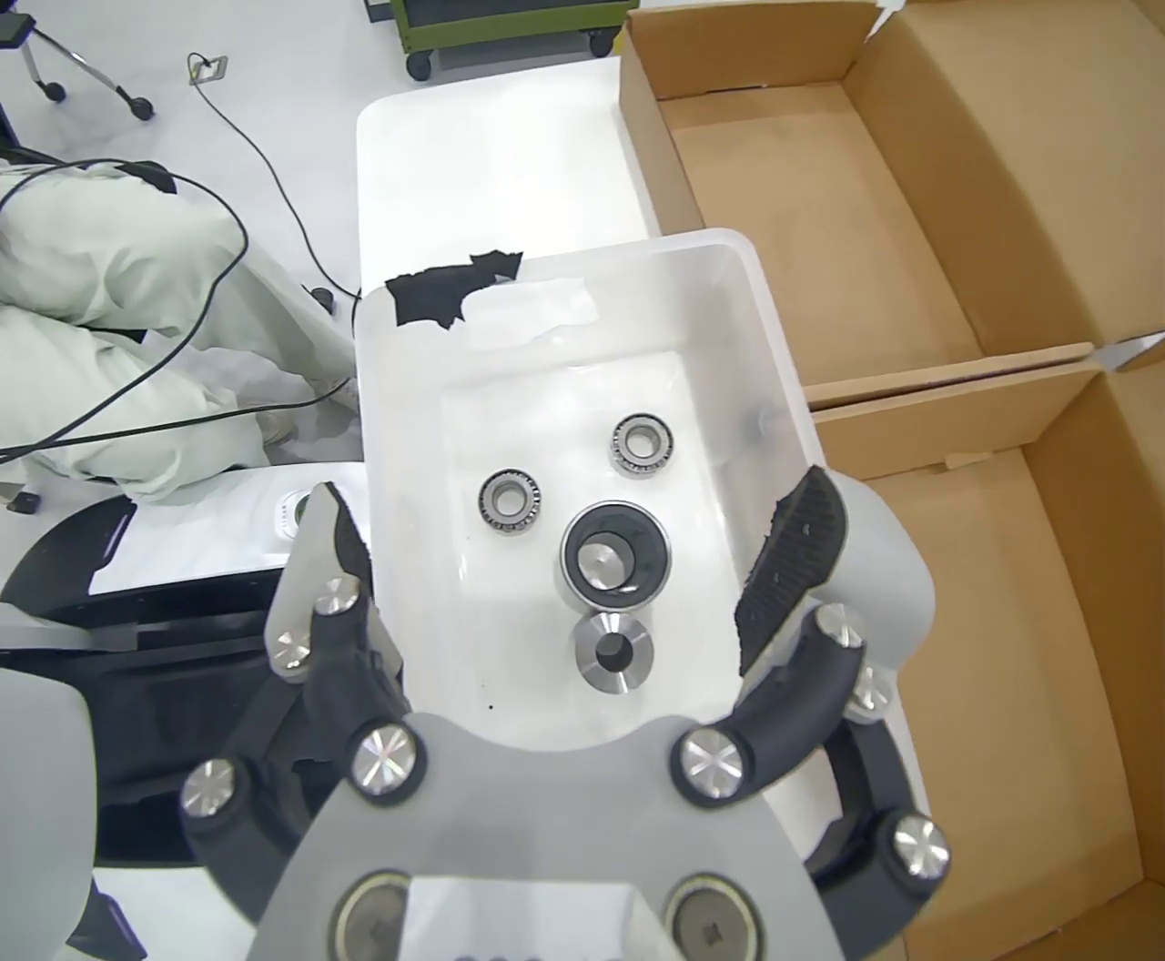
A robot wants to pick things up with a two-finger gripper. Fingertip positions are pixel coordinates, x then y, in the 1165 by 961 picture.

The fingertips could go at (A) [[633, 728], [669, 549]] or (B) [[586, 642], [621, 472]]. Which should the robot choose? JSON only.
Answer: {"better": "B", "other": "finger_hits_object"}

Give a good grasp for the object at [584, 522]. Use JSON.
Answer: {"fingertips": [[564, 506], [666, 608]]}

